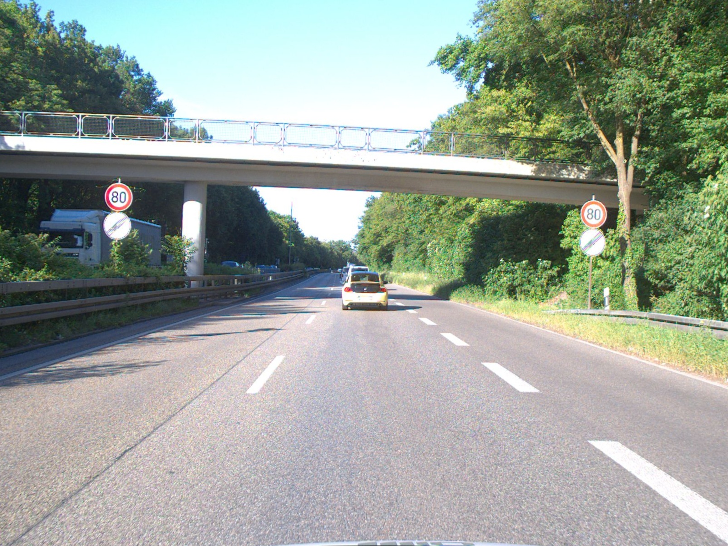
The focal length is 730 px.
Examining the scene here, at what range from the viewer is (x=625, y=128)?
24448 millimetres

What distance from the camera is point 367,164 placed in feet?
101

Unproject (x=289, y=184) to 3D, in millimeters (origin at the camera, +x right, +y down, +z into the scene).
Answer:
(-3293, -3774, 32675)

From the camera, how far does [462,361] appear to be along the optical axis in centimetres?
1300

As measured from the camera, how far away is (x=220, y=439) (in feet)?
22.4

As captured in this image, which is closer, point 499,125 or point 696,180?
point 696,180

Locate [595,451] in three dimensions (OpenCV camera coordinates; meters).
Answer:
(2.08, 1.52, 6.57)

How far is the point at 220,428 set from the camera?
7.31 metres

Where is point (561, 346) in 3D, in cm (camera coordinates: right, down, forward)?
(428, 153, 1586)

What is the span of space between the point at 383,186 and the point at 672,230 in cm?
1363

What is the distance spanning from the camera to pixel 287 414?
807 cm

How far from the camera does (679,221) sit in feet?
69.8

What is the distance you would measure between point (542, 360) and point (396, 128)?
63.3 ft

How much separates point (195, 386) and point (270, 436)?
3.18 meters

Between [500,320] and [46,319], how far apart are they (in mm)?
14448

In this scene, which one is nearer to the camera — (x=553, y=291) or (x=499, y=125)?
(x=553, y=291)

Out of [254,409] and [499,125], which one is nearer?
[254,409]

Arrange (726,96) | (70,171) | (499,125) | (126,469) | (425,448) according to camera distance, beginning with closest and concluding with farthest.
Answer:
(126,469), (425,448), (726,96), (70,171), (499,125)

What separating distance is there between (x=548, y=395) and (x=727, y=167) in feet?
24.5

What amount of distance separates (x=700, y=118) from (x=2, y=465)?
2222cm

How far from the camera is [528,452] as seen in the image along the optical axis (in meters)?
6.34

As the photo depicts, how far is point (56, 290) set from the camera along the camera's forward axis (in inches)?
615

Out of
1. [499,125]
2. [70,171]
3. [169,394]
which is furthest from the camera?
[499,125]
